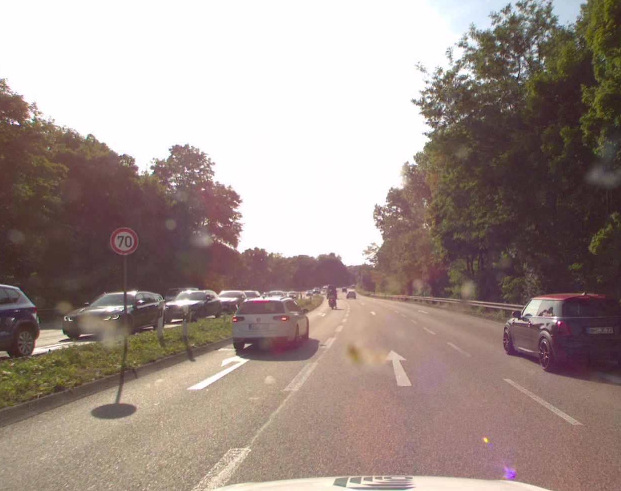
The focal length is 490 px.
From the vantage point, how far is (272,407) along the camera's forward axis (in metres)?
6.60

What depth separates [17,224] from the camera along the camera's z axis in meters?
31.9

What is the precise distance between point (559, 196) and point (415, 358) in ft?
48.6

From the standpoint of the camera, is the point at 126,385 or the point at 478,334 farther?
the point at 478,334

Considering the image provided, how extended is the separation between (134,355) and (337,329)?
10.6 m

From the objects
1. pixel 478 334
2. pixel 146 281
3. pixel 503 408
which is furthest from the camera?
pixel 146 281

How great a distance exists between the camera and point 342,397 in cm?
698

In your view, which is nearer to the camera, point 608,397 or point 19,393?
point 608,397

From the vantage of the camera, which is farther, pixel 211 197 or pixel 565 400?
pixel 211 197

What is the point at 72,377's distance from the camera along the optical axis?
8.49 metres

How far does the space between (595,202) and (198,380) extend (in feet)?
55.4

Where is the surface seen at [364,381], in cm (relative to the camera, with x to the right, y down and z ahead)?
(97, 233, 821)

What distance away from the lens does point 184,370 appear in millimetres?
10324

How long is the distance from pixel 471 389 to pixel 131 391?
5.51 m

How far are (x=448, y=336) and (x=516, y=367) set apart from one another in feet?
21.9

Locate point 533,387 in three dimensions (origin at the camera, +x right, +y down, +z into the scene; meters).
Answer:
(3.49, 2.17, 7.04)

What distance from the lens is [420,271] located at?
65434 millimetres

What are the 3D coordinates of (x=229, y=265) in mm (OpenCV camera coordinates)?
(-10485, 2879, 67508)

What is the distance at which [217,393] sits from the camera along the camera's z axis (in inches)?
302

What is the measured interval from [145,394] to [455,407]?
4848 mm

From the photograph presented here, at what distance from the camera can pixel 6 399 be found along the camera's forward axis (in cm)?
691

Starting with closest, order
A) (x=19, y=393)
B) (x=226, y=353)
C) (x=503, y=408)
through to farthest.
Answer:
(x=503, y=408)
(x=19, y=393)
(x=226, y=353)

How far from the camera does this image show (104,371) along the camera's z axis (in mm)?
9224
